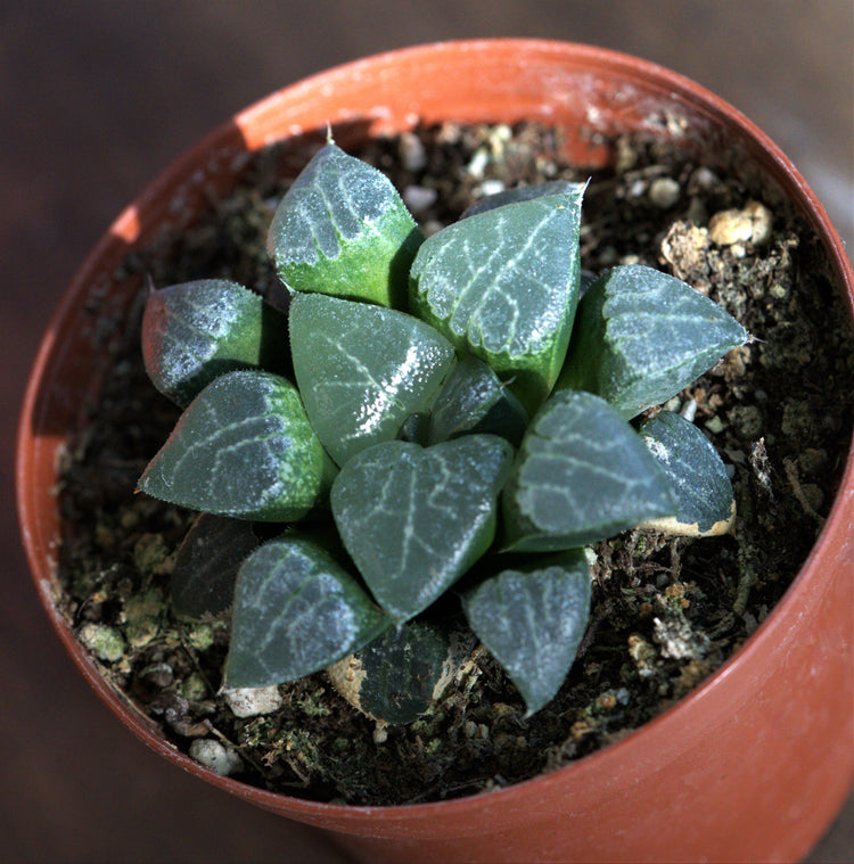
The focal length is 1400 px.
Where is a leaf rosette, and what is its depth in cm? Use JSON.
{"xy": [426, 439], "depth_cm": 10.6}
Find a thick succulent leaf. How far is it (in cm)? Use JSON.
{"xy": [506, 289], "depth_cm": 10.3}
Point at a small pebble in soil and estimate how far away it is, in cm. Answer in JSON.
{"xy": [741, 225], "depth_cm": 12.4}
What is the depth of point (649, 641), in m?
0.108
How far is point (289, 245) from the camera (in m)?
0.109
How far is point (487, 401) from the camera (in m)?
0.101
